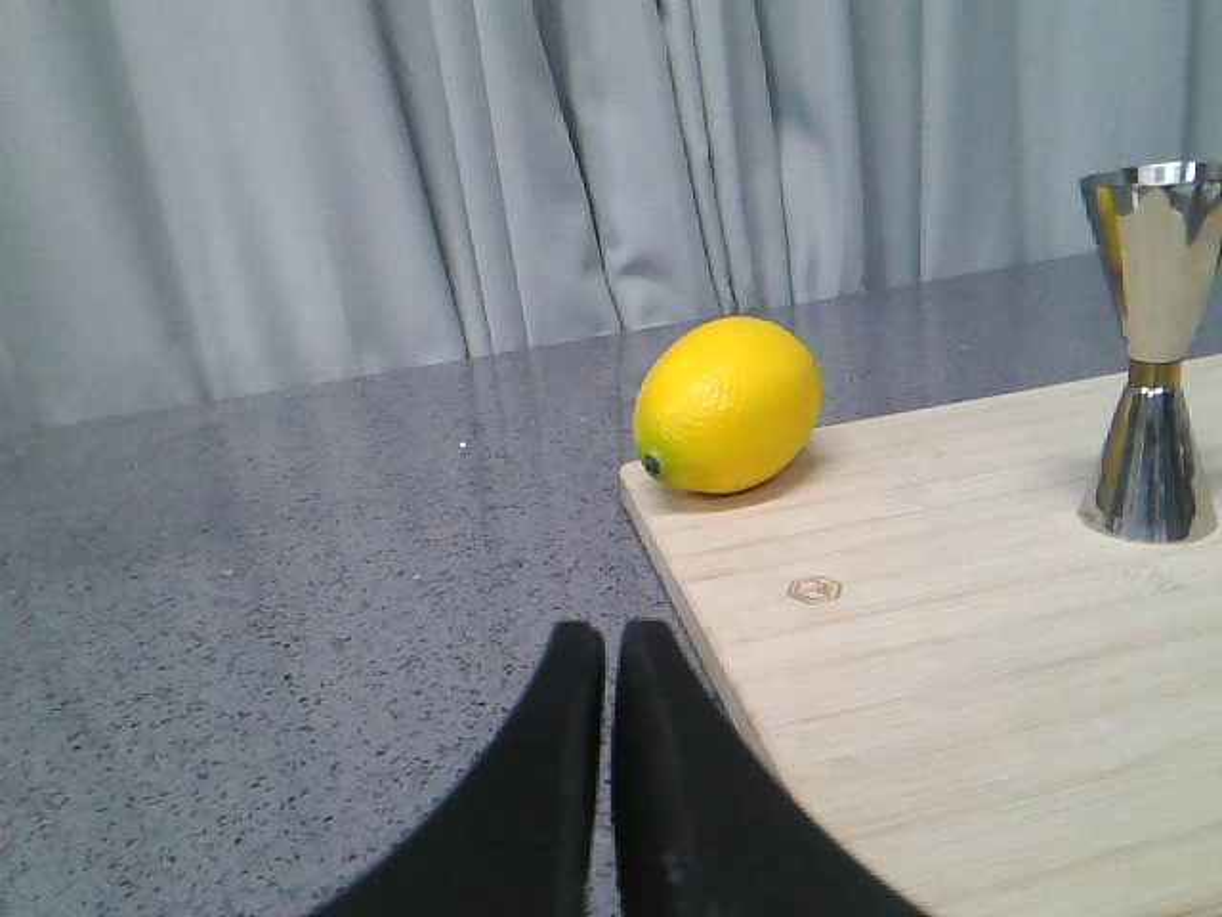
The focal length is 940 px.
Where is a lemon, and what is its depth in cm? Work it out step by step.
Position in the image: (728, 405)
Endpoints: (636, 405), (823, 405)
Span in the image = 823 - 636 = 187 px
Real span ≈ 7.6 cm
Depth = focal length · real span / span in the image = 940 · 7.6 / 187 = 38.2 cm
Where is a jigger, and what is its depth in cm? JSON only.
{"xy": [1154, 354], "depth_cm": 29.6}
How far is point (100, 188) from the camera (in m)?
0.64
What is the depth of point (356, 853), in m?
0.24
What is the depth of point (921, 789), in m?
0.22
